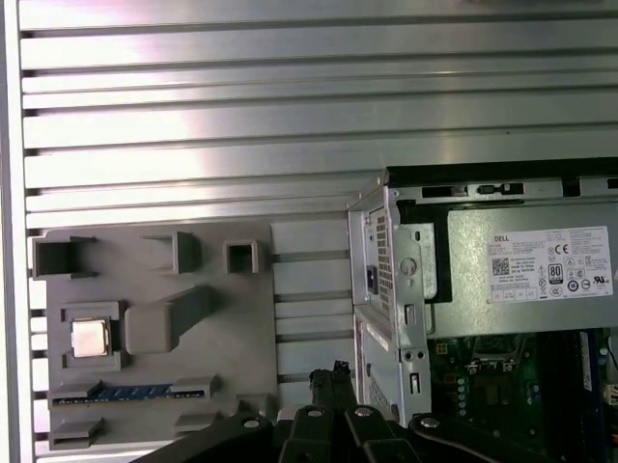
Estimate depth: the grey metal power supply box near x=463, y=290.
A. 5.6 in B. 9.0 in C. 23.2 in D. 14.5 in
B.
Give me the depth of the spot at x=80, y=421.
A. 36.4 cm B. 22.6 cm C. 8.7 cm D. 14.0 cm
A.
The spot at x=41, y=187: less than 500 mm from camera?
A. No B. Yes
B.
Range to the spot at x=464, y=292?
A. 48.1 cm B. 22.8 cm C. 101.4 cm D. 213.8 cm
B.
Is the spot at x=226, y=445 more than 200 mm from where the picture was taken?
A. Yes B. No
B.
